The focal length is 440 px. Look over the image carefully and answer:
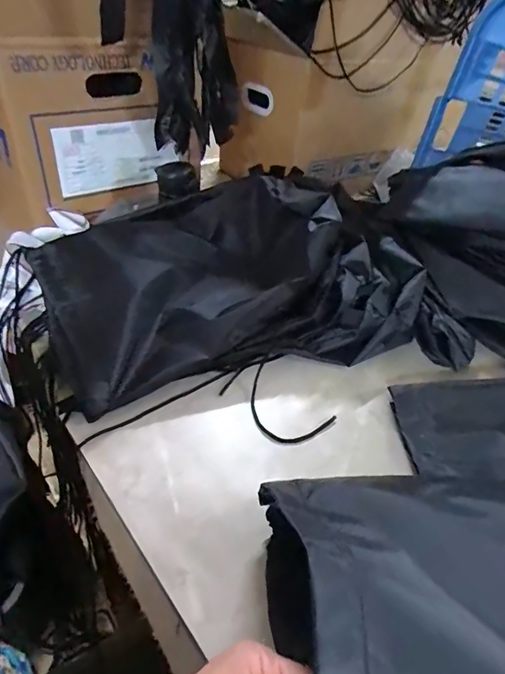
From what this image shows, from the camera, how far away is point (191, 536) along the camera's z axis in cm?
39.8

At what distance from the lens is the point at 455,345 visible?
550 millimetres

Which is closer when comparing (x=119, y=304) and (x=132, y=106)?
(x=119, y=304)

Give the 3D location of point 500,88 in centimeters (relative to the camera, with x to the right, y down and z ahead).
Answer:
(44.1, -44.1, 78.2)

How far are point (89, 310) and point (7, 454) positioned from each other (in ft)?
1.298

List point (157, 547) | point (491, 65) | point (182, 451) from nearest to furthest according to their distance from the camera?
1. point (157, 547)
2. point (182, 451)
3. point (491, 65)

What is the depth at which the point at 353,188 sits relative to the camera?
102.3 centimetres

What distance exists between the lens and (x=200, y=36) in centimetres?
64.9

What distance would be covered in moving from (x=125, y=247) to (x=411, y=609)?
21.63 inches

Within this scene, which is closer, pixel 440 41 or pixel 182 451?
pixel 182 451

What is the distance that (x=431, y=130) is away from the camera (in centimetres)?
82.0

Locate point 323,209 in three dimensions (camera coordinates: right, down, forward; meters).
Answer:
(0.099, -0.179, 0.619)

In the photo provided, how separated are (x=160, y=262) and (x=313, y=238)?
0.219m

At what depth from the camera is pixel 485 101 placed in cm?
79.2

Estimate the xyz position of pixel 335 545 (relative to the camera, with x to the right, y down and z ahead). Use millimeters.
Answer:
(51, 129, 272)

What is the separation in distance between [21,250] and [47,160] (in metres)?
0.204

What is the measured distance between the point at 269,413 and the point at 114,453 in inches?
6.79

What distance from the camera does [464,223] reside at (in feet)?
2.082

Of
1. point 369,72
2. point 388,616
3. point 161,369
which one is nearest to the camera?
point 388,616

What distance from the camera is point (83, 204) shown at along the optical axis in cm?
70.0

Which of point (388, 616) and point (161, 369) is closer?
point (388, 616)

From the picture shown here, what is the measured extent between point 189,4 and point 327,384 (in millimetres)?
533

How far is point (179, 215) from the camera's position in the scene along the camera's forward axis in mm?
686
